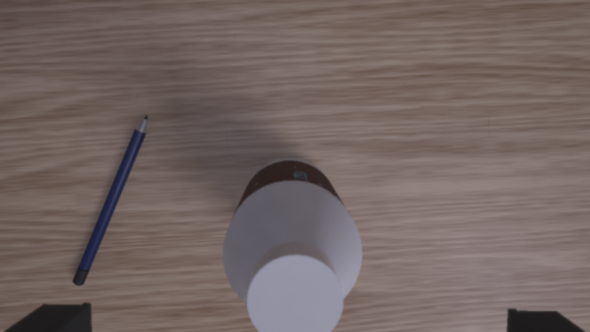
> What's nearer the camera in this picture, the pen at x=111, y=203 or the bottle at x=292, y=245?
the bottle
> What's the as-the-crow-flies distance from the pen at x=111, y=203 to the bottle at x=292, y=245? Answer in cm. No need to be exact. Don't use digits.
sixteen centimetres
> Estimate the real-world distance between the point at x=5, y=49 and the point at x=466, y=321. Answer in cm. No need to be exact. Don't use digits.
thirty-three centimetres
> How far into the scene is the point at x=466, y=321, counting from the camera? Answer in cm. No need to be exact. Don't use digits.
twenty-nine centimetres
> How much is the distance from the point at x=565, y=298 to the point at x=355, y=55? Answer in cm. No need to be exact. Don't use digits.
twenty-one centimetres
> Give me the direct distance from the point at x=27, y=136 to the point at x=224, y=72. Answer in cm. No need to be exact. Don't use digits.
thirteen centimetres
